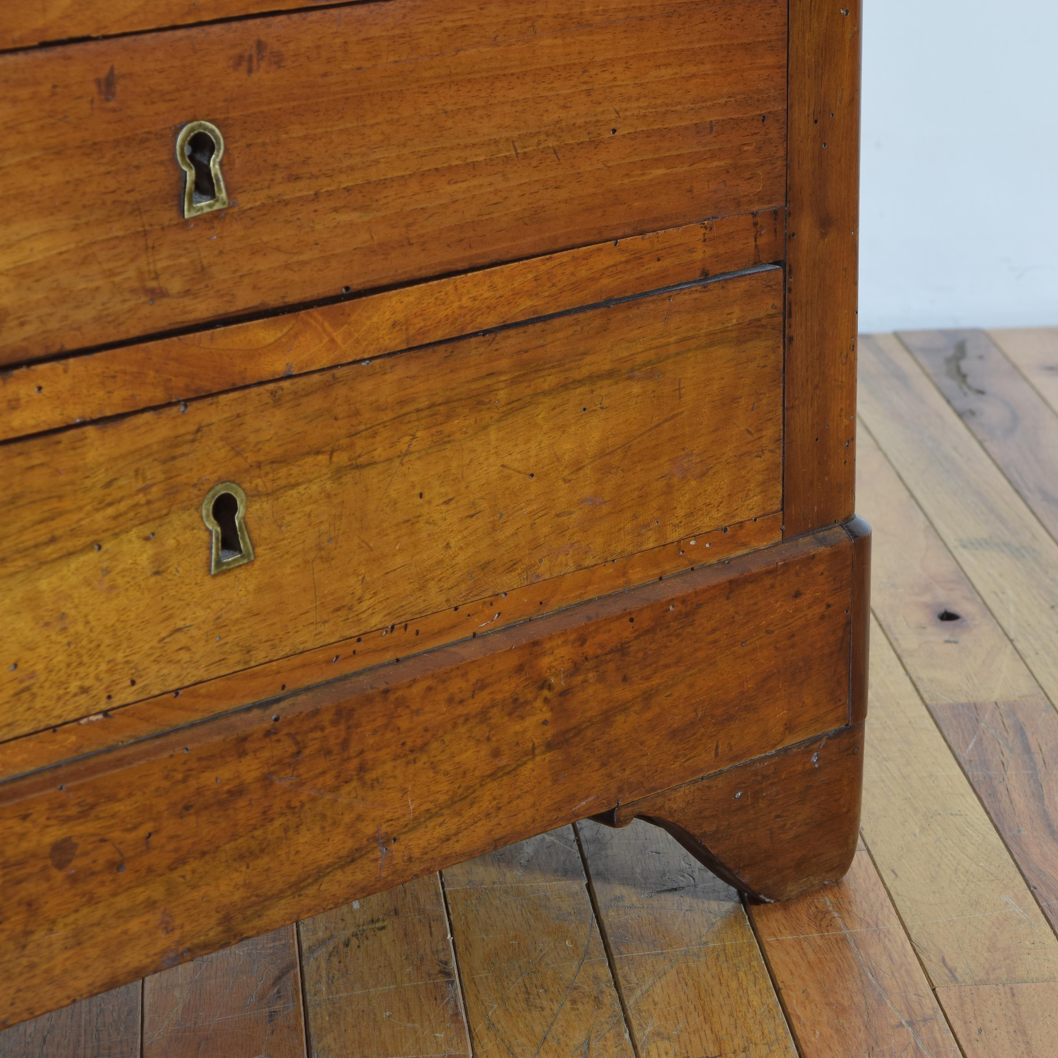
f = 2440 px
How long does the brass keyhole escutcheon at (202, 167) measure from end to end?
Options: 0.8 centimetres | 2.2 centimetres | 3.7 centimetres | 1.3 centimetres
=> 3.7 centimetres
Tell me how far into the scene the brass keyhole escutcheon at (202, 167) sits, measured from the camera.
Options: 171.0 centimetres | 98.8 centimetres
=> 98.8 centimetres
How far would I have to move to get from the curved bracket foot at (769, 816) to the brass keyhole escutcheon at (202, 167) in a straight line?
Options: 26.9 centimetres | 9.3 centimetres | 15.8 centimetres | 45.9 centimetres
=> 45.9 centimetres
